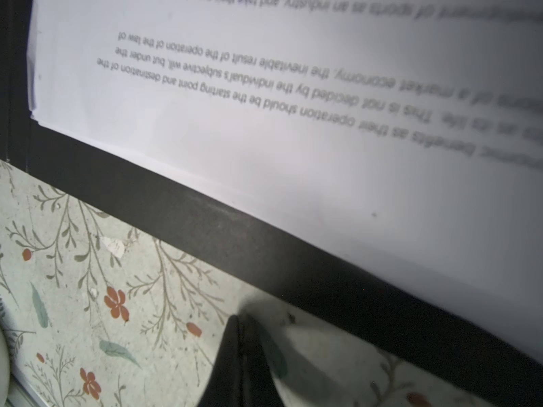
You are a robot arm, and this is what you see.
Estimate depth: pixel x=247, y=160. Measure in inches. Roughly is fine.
about 3 in
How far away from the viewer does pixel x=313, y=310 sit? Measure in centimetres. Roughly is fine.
about 9 cm
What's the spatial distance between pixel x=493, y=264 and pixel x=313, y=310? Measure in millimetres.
about 52 mm
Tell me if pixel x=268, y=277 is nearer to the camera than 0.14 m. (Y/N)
Y
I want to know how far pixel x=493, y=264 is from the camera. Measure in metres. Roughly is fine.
about 0.07 m
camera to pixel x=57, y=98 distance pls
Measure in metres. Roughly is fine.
about 0.10 m
